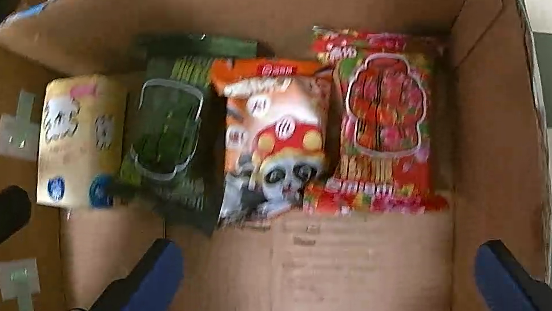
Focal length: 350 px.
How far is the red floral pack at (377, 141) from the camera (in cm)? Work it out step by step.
Real size ≈ 10.2 cm
Edge pixels: (375, 210), (381, 33)
Size in the image = sqrt((381 - 375)^2 + (210 - 33)^2) = 177 px
Distance from the camera = focal length * real size / size in the image = 350 * 10.2 / 177 = 20.2 cm
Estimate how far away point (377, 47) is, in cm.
20.0
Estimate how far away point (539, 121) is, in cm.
11.2
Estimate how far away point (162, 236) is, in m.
0.229
